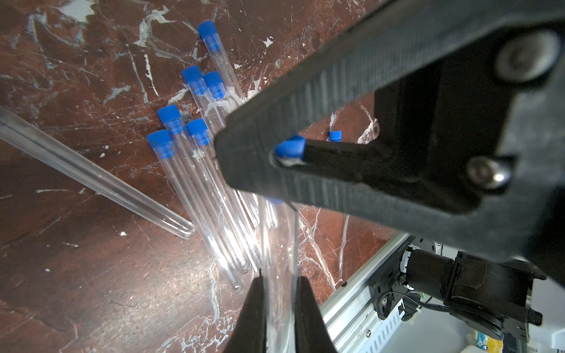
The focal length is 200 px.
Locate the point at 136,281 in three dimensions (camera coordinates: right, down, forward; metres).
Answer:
(-0.117, 0.081, 0.160)

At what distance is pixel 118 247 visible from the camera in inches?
6.05

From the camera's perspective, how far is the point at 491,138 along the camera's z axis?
0.131 ft

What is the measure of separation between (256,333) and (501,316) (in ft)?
1.07

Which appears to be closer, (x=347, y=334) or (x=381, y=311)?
(x=347, y=334)

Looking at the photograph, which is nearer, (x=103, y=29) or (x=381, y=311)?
(x=103, y=29)

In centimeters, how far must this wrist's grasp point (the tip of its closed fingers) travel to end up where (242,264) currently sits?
12.1

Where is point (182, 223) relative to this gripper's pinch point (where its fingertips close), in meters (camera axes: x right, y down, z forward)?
(-0.088, -0.011, 0.081)

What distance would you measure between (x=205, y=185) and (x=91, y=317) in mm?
120

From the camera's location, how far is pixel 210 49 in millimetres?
183

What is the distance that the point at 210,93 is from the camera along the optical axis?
0.18m

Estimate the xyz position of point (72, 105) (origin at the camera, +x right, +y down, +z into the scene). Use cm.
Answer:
(-14.9, -4.7, 14.1)

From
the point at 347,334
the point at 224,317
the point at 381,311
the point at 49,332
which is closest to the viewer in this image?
the point at 49,332

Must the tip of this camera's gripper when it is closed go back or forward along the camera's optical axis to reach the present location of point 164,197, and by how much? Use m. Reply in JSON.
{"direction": "forward", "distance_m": 0.075}

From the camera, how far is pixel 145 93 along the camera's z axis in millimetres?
164

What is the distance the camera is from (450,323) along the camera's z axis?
0.47 meters

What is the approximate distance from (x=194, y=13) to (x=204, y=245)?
0.20m

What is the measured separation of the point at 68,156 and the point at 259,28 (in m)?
0.20

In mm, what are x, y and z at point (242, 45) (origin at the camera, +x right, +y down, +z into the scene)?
(-41, -128, 208)

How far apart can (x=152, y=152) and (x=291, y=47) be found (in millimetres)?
189

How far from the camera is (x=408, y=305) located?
36.8 centimetres

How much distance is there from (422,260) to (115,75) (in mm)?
444

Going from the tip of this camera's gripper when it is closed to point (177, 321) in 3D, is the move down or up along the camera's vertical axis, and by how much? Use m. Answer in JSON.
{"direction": "down", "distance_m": 0.070}

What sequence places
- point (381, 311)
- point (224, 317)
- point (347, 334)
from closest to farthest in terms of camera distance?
1. point (224, 317)
2. point (347, 334)
3. point (381, 311)

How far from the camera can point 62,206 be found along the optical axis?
5.43 inches

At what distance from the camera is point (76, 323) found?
14.2cm

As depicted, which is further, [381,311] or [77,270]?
[381,311]
